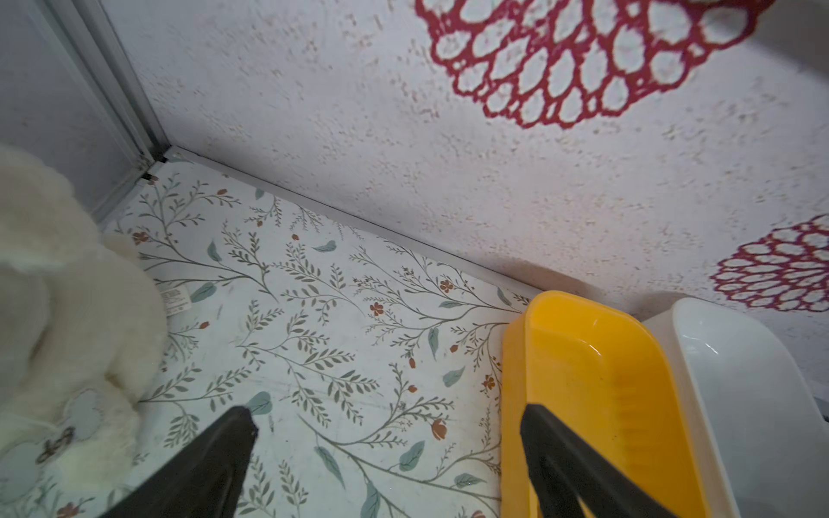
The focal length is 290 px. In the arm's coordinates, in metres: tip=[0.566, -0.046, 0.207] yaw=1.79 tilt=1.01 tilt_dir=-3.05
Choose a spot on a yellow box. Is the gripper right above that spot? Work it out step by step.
Yellow box: at (596, 358)
Spot straight below the gripper: (350, 432)
Offset right in the image ≈ 0.281 m
Offset up in the image ≈ 0.071 m
Image right, in the arm's axes = (cos(yaw), sin(yaw)) = (cos(1.79), sin(1.79)) = (-0.217, 0.976)
Image up, in the arm's axes = (-sin(yaw), cos(yaw)) = (-0.976, -0.217)
Move = offset right × image right + offset up × image up = 0.281 × (-0.217, 0.976) + 0.071 × (-0.976, -0.217) = (-0.130, 0.259) m
Goal = tip + move = (0.566, -0.046) + (-0.130, 0.259) = (0.436, 0.213) m
Length of the move = √((-0.130)² + 0.259²) = 0.290 m
Lined up (within 0.02 m)? 0.290 ≥ 0.02, so no
